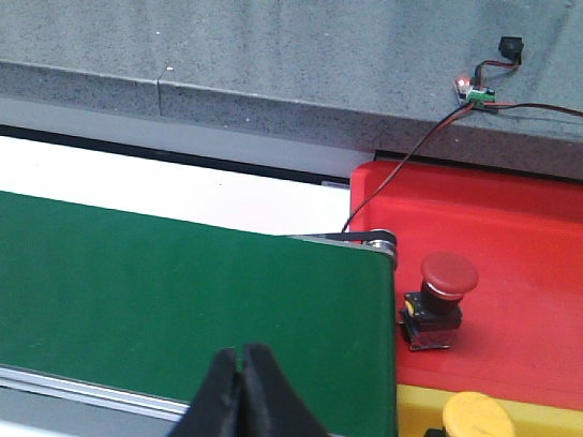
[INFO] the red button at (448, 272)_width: 37 mm
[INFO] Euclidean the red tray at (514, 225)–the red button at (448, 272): 204 mm
